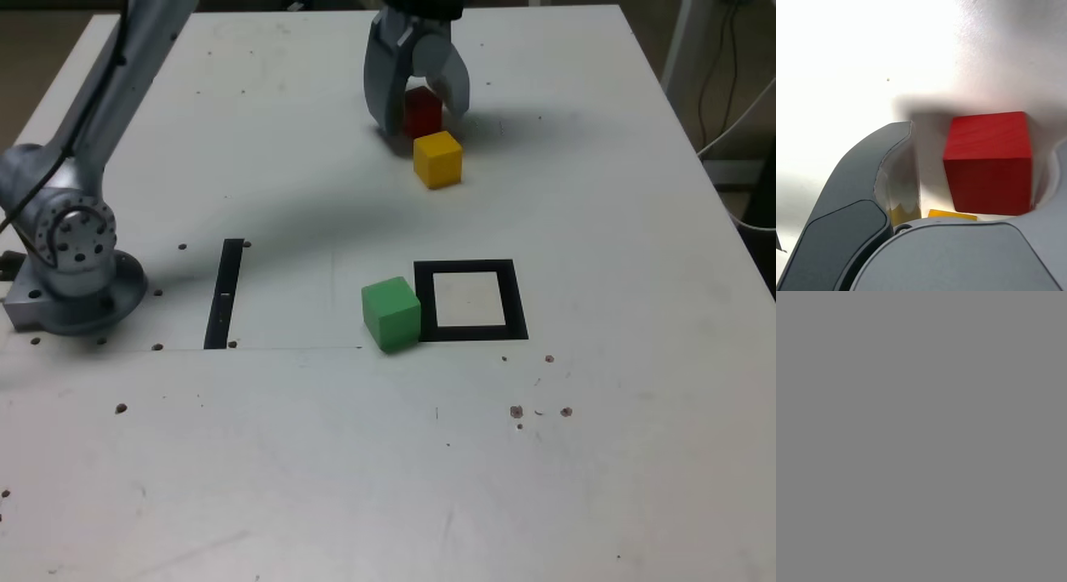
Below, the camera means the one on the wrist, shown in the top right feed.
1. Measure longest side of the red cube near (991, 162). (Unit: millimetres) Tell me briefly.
Looks like 55 mm.
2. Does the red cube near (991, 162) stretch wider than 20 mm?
Yes.
